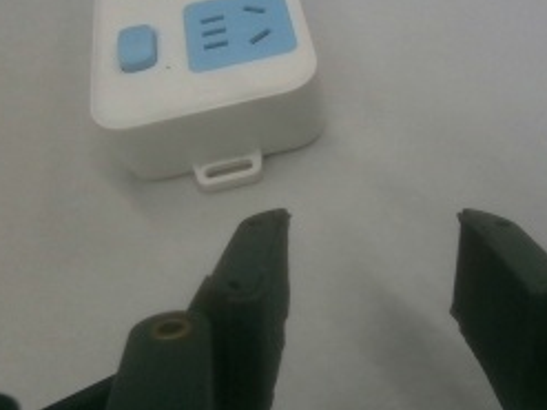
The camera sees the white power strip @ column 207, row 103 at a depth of 14 cm.
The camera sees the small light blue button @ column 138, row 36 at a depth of 15 cm.
